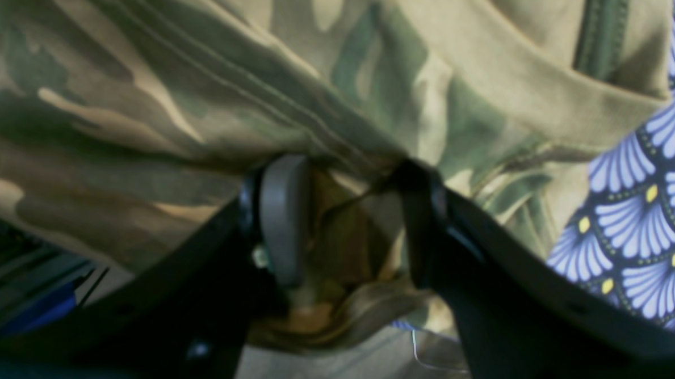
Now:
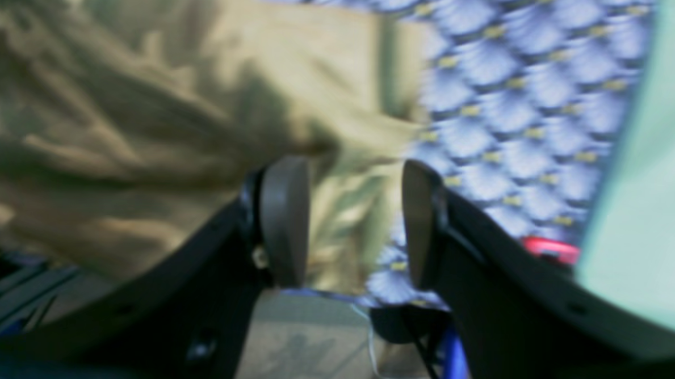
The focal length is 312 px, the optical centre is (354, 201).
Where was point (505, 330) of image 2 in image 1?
on the gripper
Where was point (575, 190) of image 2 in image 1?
out of view
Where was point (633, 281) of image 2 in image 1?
out of view
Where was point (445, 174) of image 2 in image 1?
[635, 177]
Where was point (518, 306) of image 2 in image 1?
on the gripper
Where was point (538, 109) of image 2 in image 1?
out of view
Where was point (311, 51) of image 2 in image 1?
out of view
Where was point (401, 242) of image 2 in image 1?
hidden
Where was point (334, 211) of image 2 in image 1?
hidden
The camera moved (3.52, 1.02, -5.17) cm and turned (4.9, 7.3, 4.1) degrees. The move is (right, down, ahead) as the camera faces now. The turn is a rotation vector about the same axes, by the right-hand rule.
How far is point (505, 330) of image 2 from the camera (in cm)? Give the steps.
Same point in image 1: it moves with the camera, so can't triangulate
Estimated depth ≈ 6.6 cm
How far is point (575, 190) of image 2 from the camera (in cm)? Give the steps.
Same point in image 1: out of view, so can't triangulate
Estimated depth ≈ 18.5 cm
